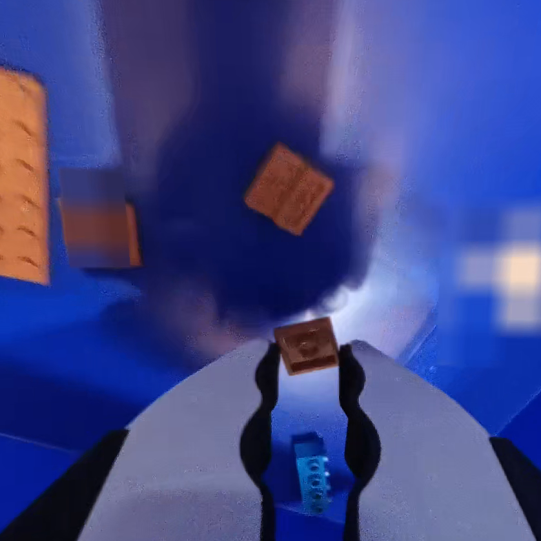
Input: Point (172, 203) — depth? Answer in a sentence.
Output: That's 139 mm.
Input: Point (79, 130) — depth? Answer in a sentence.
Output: That's 131 mm.
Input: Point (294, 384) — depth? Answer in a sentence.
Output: That's 168 mm.
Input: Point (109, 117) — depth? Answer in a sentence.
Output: That's 130 mm.
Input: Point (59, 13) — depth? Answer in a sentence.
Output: That's 121 mm.
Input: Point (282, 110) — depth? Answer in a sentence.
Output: That's 130 mm.
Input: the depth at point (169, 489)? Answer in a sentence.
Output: Point (169, 489) sits about 78 mm away.
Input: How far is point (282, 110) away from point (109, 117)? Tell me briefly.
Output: Roughly 39 mm.
